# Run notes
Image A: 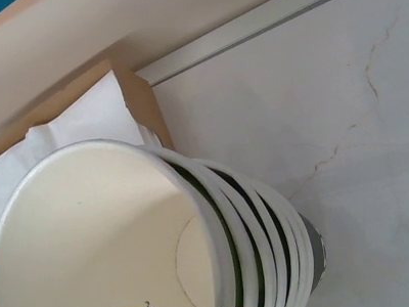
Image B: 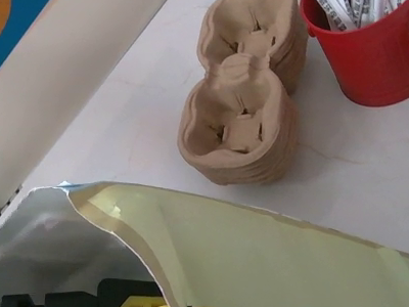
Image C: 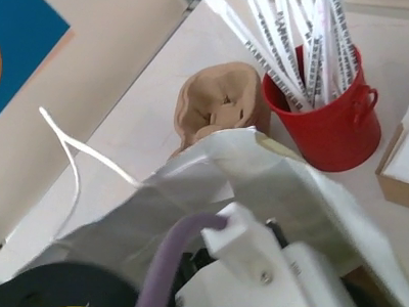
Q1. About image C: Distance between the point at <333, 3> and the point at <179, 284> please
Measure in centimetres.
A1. 28.4

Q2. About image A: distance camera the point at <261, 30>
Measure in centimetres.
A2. 34.2

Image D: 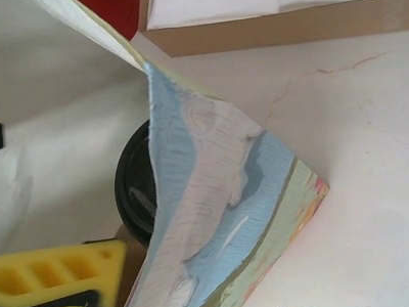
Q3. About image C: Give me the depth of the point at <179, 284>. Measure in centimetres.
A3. 21.9

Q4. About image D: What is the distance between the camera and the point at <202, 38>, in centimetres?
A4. 34.0

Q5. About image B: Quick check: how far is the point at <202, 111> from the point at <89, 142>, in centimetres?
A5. 30.6

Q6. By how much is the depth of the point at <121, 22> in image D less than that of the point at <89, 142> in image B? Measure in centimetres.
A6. 27.7

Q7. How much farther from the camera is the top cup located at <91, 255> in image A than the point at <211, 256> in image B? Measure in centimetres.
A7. 5.2

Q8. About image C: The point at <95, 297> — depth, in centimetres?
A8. 11.3

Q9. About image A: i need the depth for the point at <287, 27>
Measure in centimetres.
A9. 32.6

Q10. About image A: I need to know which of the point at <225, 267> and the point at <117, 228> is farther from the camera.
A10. point at <117, 228>

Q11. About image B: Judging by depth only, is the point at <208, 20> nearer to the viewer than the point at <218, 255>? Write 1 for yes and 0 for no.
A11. 0

